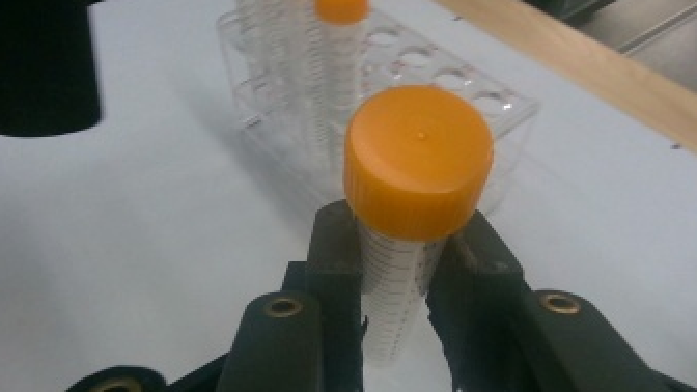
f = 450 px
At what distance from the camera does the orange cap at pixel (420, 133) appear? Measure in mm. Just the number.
58
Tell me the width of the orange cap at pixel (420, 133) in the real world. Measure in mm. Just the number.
18
